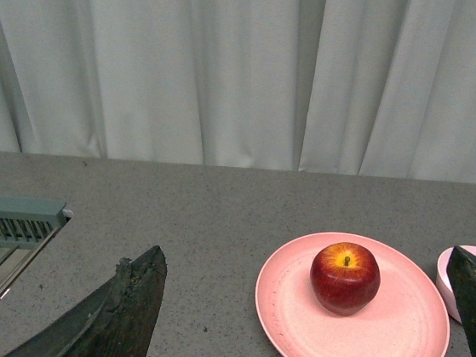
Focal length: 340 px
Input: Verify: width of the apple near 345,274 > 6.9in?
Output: No
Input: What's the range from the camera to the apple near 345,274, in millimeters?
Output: 373mm
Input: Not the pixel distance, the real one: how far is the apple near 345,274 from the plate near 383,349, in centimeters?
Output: 9.4cm
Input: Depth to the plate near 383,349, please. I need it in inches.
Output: 14.7in
